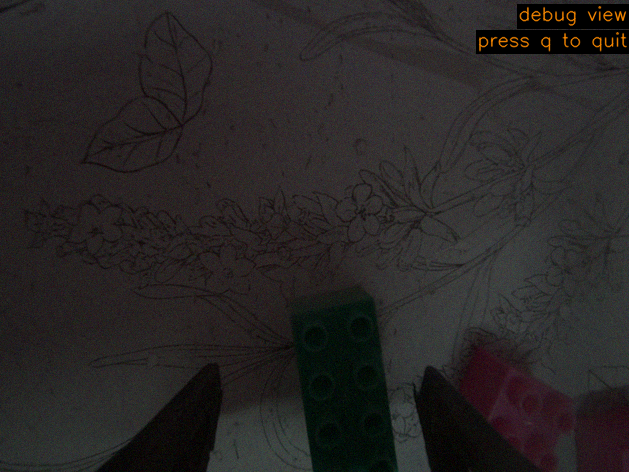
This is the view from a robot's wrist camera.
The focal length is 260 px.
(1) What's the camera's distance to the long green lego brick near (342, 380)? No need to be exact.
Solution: 0.10 metres
